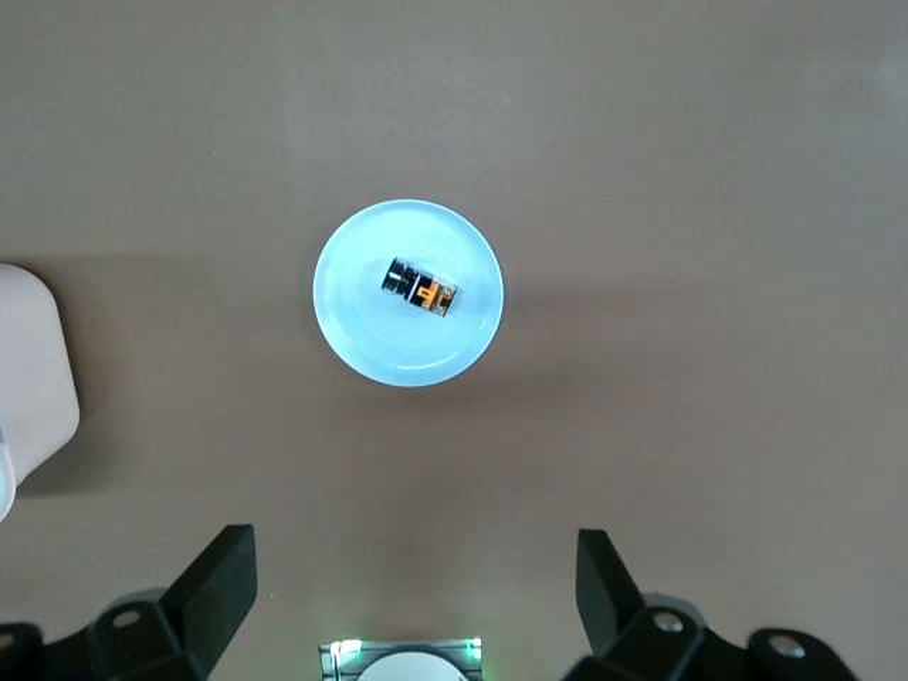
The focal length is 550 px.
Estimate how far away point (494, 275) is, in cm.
53.8
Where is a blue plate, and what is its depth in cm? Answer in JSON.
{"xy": [399, 344], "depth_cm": 56.7}
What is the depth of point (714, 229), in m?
0.54
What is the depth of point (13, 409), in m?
0.46
